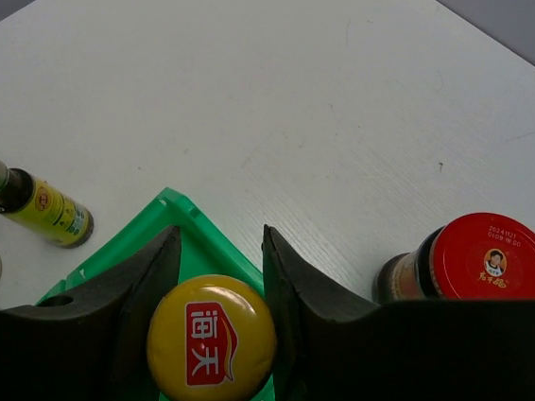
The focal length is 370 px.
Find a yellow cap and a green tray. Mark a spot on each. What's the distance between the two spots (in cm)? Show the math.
Yellow cap: pixel (211, 339), depth ≈ 8.9 cm
Green tray: pixel (200, 256), depth ≈ 34.9 cm
Gap across the image ≈ 3.7 cm
Depth gap = 34.9 - 8.9 = 26.0 cm
Total distance = √(gap across the image² + depth gap²) = √(3.7² + 26.0²) = 26.3 cm
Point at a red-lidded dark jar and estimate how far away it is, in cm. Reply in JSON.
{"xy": [484, 256], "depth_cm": 20.5}
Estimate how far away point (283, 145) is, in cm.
38.7
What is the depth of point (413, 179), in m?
0.363
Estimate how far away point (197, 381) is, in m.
0.086
